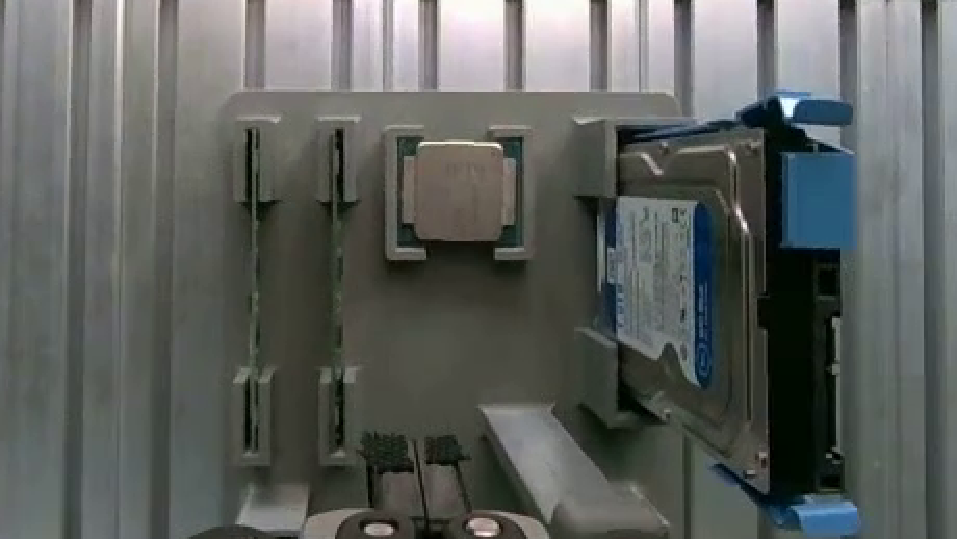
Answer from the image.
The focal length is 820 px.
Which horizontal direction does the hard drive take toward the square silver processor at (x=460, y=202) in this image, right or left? left
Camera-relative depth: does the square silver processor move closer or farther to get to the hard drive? closer
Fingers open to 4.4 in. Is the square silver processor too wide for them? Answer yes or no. No.
